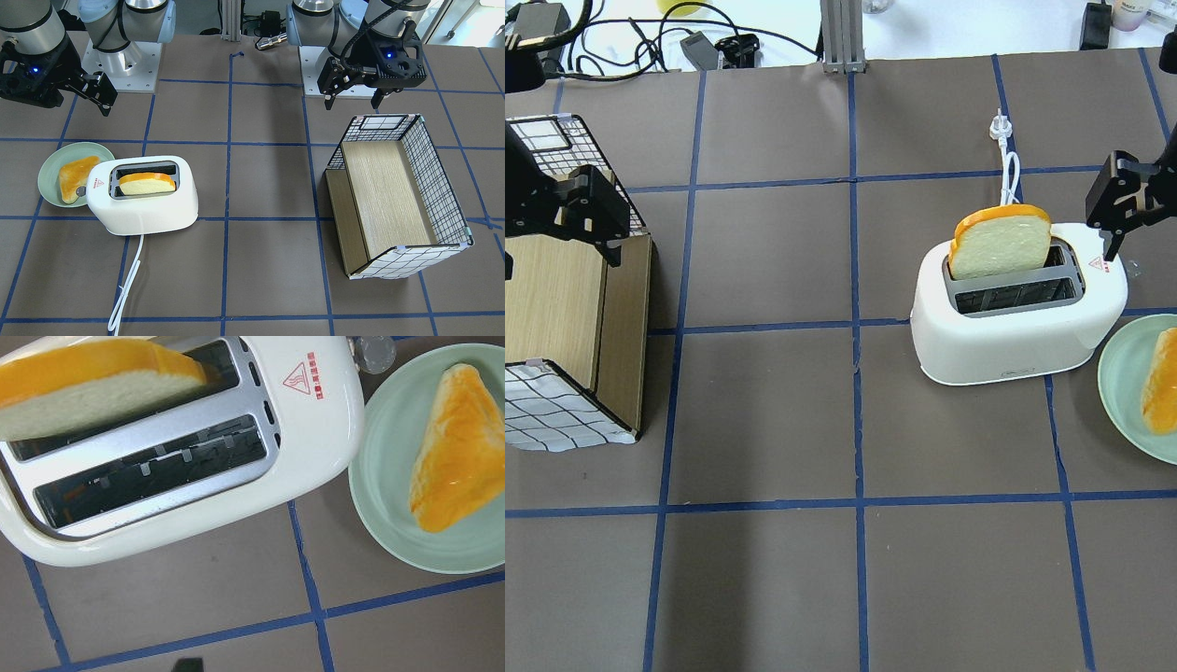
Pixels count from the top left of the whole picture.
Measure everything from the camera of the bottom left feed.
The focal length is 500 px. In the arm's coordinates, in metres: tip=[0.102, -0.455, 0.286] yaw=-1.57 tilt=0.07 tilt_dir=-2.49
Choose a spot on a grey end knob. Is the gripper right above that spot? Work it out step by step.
Grey end knob: pixel (377, 350)
Where the gripper would land: (314, 496)
Gap right in the image ≈ 0.033 m
Gap up in the image ≈ 0.113 m
Image right, in the arm's axes = (cos(yaw), sin(yaw)) = (cos(-1.57), sin(-1.57)) = (0.001, -1.000)
Image up, in the arm's axes = (-sin(yaw), cos(yaw)) = (1.000, 0.001)
Move = gap right × image right + gap up × image up = 0.033 × (0.001, -1.000) + 0.113 × (1.000, 0.001) = (0.113, -0.033) m
Target = tip + move = (0.102, -0.455) + (0.113, -0.033) = (0.215, -0.488) m
Length of the move = √(0.113² + (-0.033)²) = 0.118 m
Lined up (within 0.02 m)? 0.118 ≥ 0.02, so no
